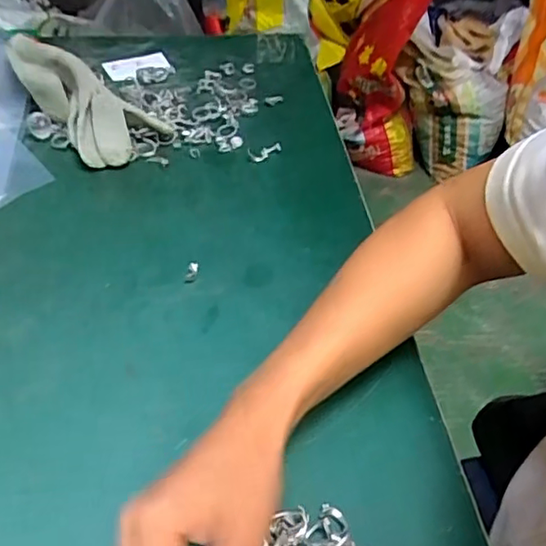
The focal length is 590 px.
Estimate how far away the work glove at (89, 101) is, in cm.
59.1
